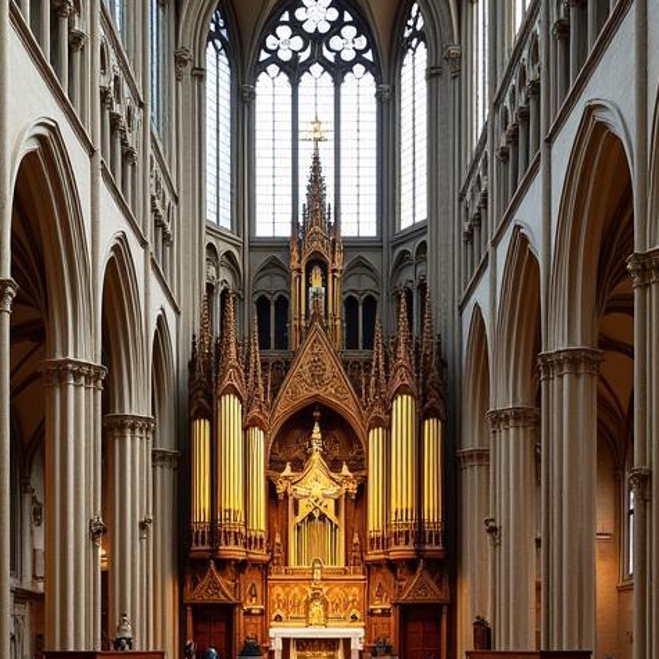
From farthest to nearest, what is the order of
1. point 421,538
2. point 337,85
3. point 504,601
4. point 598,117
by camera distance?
point 337,85 > point 421,538 > point 504,601 > point 598,117

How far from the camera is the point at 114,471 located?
30014mm

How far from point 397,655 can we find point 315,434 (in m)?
6.59

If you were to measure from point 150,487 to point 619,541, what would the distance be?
45.9 feet

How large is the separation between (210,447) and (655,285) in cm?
2196

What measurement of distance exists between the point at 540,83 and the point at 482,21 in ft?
29.6

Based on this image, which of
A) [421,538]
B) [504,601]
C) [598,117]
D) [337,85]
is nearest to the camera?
[598,117]

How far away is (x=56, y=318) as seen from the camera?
22.7 metres

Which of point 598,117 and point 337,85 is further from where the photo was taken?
point 337,85

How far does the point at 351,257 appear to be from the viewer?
4212 cm

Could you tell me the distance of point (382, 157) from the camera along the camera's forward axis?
42.9 meters

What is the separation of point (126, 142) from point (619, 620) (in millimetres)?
19508

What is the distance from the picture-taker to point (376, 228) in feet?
139

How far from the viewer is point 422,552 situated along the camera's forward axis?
36794 millimetres

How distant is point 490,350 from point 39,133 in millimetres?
13012

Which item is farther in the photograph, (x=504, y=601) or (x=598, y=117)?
(x=504, y=601)

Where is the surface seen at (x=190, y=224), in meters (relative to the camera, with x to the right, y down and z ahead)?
(-3.94, -2.98, 38.62)

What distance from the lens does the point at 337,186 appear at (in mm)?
42770

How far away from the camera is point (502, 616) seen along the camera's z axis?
28831 millimetres

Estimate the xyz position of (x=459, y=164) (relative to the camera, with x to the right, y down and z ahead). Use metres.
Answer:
(3.50, -4.41, 36.66)

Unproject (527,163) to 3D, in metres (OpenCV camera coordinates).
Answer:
(3.81, -3.18, 26.28)

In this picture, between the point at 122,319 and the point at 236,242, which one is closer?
the point at 122,319

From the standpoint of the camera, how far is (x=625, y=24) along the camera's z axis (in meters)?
18.8
